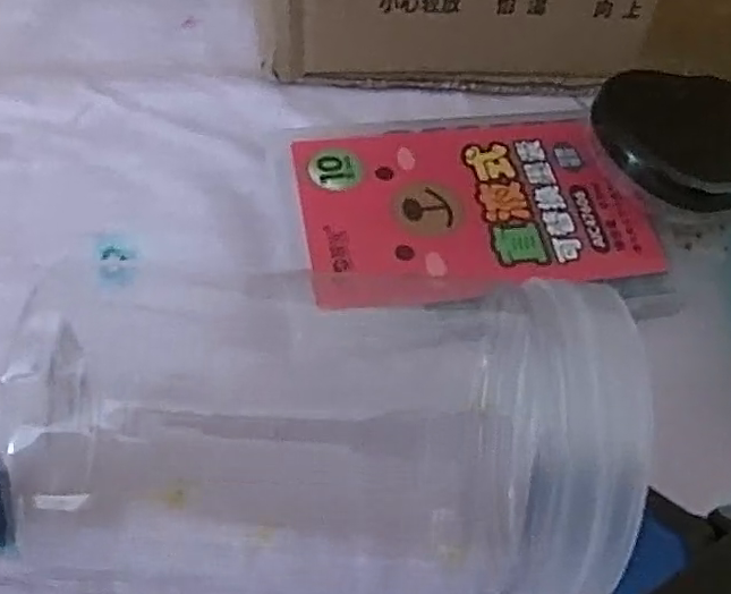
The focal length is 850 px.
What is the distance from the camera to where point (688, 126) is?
0.594 feet

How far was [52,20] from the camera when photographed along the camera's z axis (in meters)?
0.215

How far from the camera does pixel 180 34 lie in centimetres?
21.6

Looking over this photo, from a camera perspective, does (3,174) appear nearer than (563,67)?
Yes

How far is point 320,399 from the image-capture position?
0.469ft

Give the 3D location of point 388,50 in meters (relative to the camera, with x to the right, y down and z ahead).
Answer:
(0.006, -0.060, 0.199)

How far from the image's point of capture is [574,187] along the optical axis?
0.184 m

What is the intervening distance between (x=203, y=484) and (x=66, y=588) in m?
0.032

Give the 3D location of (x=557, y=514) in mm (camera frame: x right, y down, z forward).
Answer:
(29, 32, 120)

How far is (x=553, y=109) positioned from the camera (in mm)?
199

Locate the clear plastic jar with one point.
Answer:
(339, 427)

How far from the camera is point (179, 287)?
0.558ft

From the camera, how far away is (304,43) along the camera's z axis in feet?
0.643

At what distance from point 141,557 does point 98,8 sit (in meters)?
0.155

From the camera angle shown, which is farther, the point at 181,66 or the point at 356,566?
the point at 181,66

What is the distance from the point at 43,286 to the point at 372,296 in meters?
0.068

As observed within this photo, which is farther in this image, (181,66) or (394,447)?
(181,66)
